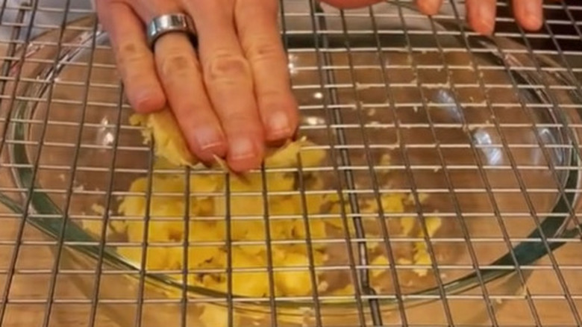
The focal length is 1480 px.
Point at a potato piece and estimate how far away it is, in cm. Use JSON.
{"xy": [166, 136], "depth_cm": 66.7}
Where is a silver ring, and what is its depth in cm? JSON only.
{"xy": [170, 27], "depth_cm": 69.5}
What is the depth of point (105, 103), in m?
0.706
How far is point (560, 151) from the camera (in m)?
0.708
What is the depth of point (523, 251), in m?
0.629
